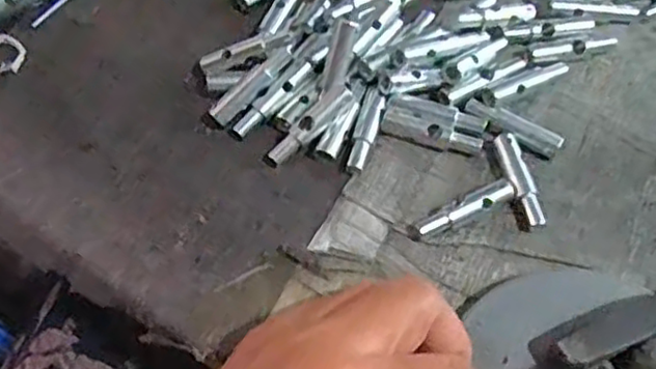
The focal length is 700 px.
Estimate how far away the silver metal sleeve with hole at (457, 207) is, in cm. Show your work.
Edges: (412, 236), (510, 185)
True span ≈ 5.2 cm
Span in pixels = √((510 - 412)² + (236 - 185)²) = 110 px
Distance from the camera = focal length × true span / span in pixels = 700 × 5.2 / 110 = 33.1 cm
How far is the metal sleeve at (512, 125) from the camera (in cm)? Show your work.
Edges: (465, 104), (559, 149)
True span ≈ 5.3 cm
Span in pixels = √((559 - 465)² + (149 - 104)²) = 104 px
Distance from the camera = focal length × true span / span in pixels = 700 × 5.3 / 104 = 35.7 cm
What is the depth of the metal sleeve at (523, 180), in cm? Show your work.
Edges: (500, 134), (539, 226)
True span ≈ 4.8 cm
Span in pixels = √((539 - 500)² + (226 - 134)²) = 100 px
Distance from the camera = focal length × true span / span in pixels = 700 × 4.8 / 100 = 33.6 cm
